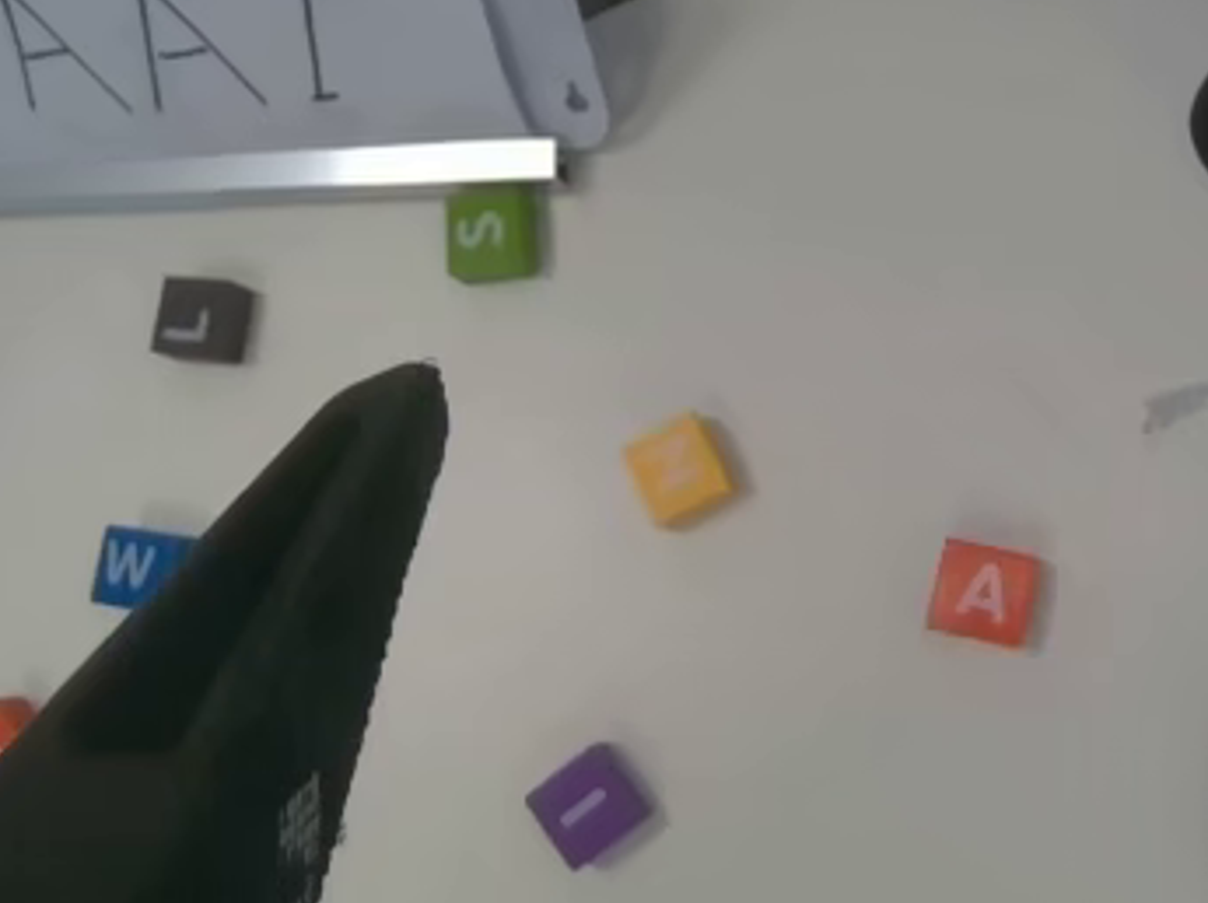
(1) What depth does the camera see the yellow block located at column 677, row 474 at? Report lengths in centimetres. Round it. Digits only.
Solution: 38
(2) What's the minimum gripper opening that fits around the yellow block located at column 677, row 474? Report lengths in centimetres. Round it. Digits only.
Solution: 3
